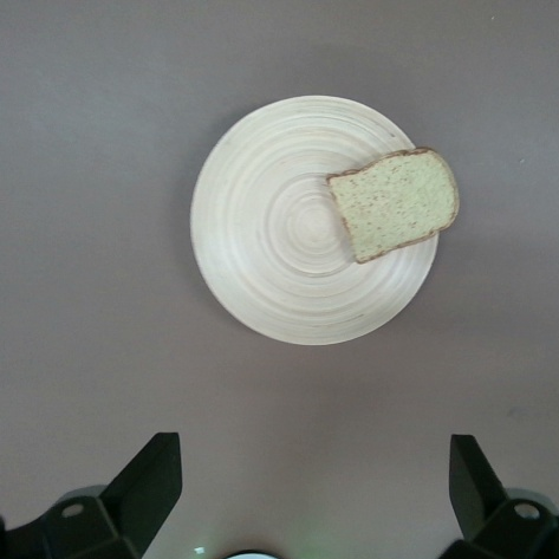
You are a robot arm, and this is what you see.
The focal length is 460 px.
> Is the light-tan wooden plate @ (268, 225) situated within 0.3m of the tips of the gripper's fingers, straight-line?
nope
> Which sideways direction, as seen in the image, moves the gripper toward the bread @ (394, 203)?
right
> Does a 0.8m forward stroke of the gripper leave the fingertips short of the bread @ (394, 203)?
nope
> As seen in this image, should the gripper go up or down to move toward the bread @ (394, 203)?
up
